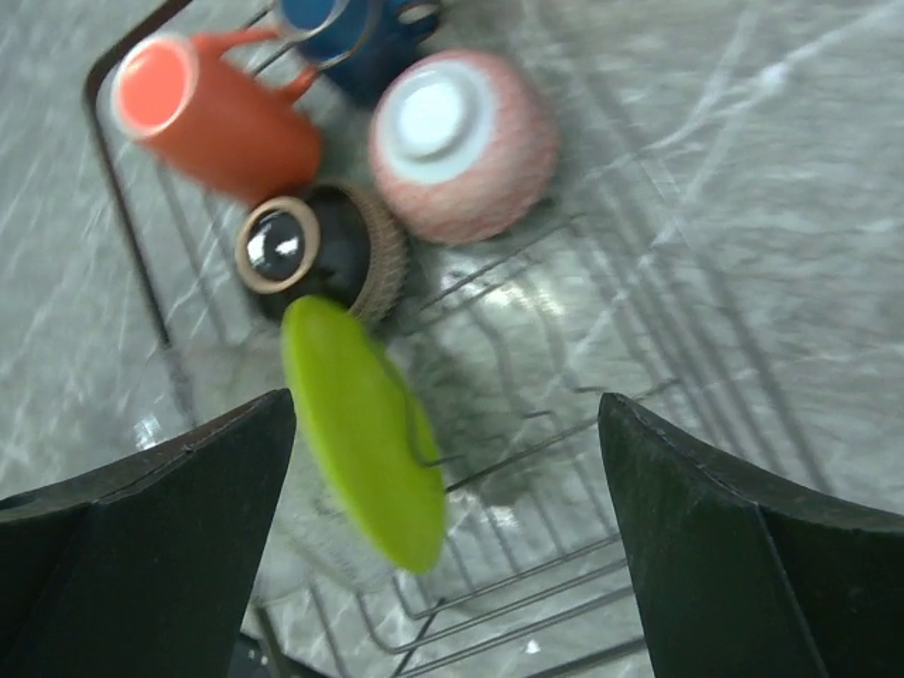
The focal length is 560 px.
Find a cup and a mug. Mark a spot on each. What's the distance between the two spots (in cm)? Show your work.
Cup: at (325, 239), depth ≈ 31.4 cm
Mug: at (228, 130), depth ≈ 31.5 cm
Offset across the image ≈ 8.4 cm
Depth offset = 31.5 − 31.4 = 0.1 cm
Distance = √(offset across the image² + depth offset²) = √(8.4² + 0.1²) = 8.4 cm
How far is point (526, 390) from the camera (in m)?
0.349
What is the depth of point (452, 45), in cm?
38.7
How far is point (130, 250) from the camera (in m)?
0.471
